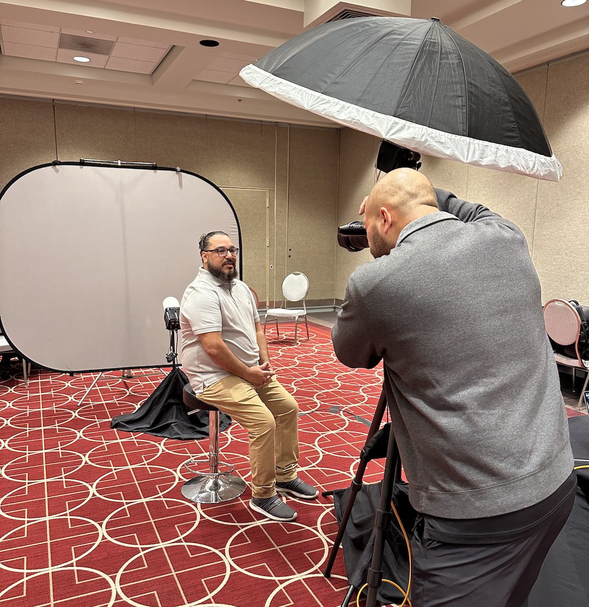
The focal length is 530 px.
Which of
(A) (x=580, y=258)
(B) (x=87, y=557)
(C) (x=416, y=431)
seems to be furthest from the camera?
(A) (x=580, y=258)

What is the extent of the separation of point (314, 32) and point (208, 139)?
7.82 metres

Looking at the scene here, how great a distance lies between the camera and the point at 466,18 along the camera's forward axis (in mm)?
5008

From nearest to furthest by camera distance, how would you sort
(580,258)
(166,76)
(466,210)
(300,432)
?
1. (466,210)
2. (300,432)
3. (580,258)
4. (166,76)

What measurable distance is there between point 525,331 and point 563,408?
0.24 metres

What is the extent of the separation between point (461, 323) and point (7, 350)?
4.75 meters

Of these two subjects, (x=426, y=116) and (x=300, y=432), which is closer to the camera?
(x=426, y=116)

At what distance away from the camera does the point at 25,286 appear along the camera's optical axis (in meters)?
3.98

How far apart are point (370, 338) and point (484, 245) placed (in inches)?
12.6

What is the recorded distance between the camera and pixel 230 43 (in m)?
5.48

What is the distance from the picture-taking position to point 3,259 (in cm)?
390

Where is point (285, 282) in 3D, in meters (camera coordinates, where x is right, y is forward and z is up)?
(-0.13, 7.77, 0.31)

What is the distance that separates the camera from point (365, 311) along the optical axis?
45.2 inches

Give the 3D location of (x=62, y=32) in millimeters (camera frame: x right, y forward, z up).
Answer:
(-2490, 5629, 2900)

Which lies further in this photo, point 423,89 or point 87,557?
point 87,557

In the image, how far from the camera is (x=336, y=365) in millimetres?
5867

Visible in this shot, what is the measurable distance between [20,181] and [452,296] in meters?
3.76

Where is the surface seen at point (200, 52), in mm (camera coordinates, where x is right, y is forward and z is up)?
(-1032, 5801, 2772)

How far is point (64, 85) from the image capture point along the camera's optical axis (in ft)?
24.1

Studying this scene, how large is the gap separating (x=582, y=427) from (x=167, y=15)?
4.95m

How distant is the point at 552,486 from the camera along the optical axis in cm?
116

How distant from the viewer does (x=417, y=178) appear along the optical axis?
1241 mm
